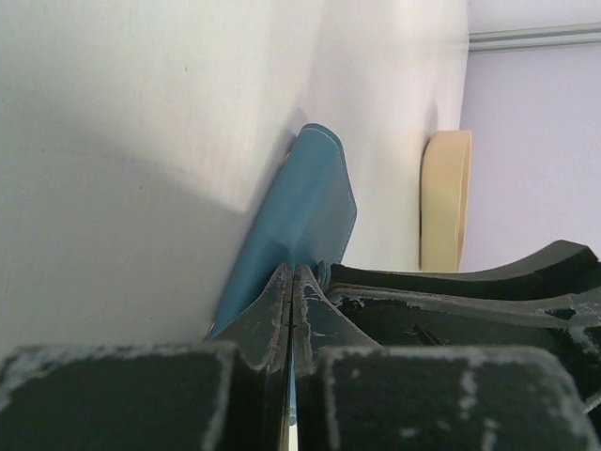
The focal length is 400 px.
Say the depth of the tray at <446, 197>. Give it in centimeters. It's roughly 43.5cm from the lens.
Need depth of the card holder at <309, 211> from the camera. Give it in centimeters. Looks like 15.2cm.
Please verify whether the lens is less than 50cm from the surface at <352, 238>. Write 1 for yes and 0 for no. 1
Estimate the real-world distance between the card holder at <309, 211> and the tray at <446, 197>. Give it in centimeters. Around 32.3cm.
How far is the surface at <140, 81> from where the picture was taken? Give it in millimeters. Approximately 95mm.
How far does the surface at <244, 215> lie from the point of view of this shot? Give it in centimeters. The surface at <244, 215> sits about 14.2cm away.
